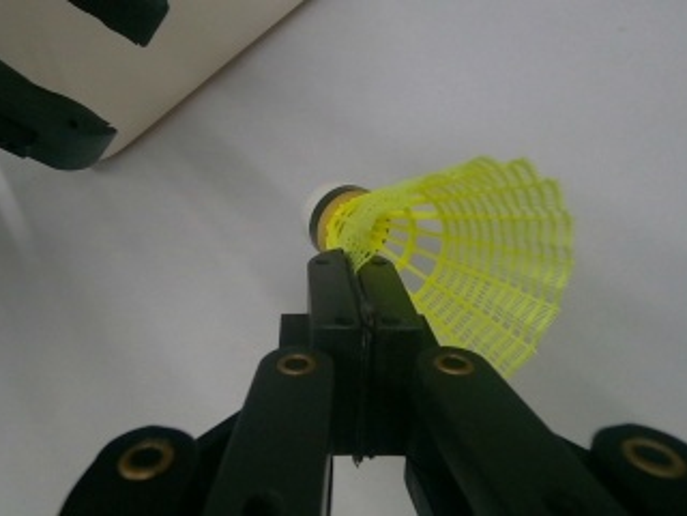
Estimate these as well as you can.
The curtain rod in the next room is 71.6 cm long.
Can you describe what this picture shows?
A black gripper is at a yellow shuttlecock lying on a whitish surface, with part of a pale object with dark green parts in the upper left corner.

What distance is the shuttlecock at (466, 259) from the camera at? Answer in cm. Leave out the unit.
16.4

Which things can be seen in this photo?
Yellow shuttlecock, black gripper, pale object with dark green parts, whitish surface

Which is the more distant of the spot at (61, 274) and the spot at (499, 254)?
spot at (61, 274)

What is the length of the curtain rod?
71.6 cm

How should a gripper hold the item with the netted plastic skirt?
Gently, ideally by its firm base

